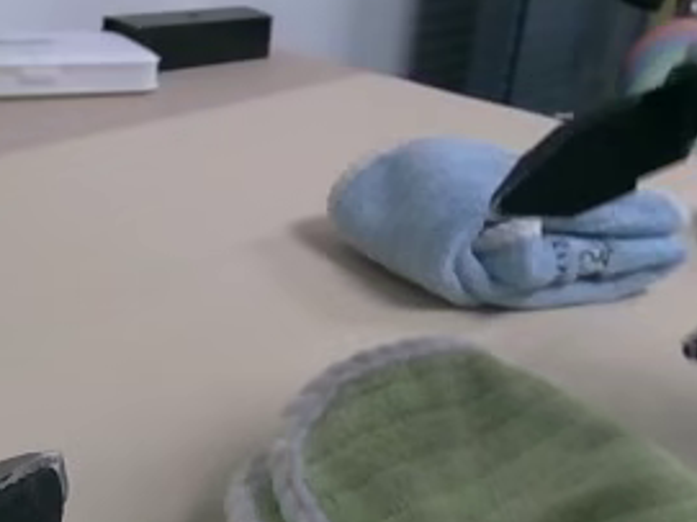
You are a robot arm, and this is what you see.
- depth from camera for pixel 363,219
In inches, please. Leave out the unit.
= 19.7
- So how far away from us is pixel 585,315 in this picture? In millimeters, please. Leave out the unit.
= 487
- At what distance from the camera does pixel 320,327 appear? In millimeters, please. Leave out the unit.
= 432
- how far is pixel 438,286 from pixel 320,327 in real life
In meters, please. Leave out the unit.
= 0.063
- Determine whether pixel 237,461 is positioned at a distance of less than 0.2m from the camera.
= No.
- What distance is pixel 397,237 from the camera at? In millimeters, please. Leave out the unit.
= 479
